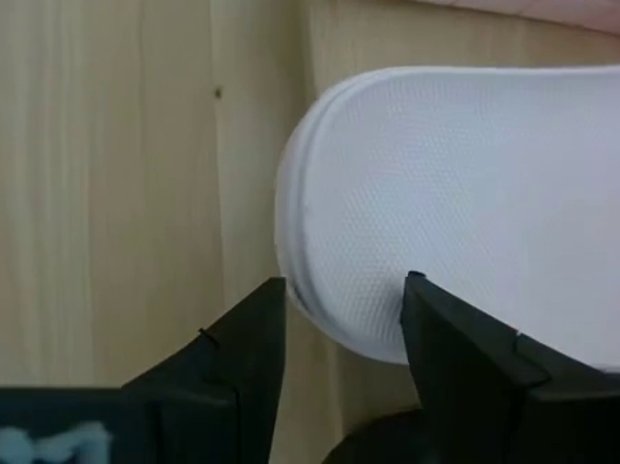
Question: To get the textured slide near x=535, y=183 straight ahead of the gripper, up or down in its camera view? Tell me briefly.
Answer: Needs to go up.

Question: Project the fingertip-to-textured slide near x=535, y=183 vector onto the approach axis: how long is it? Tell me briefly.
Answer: Roughly 0.022 m ahead of the tips.

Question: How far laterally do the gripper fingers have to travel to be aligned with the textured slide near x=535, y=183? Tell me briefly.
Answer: From here, 0.054 m right.

